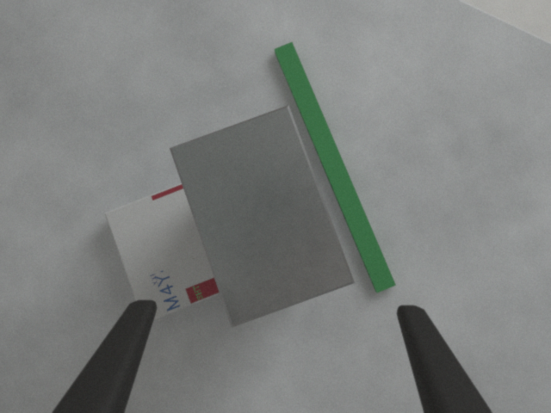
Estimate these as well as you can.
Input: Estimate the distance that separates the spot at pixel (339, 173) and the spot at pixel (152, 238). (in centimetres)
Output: 10.7
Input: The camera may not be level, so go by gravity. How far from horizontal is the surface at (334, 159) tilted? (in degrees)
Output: 0
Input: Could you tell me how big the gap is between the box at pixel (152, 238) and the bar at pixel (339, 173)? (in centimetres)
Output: 7.0
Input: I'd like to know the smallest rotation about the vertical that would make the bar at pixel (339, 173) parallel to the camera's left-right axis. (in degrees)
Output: 68
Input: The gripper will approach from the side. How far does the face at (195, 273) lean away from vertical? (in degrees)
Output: 90
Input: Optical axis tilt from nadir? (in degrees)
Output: 4
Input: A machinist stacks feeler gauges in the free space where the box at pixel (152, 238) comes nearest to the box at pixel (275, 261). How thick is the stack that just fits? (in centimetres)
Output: 1.1
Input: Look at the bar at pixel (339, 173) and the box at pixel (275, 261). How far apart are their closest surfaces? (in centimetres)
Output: 1.7
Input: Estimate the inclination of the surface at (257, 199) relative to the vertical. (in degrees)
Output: 90
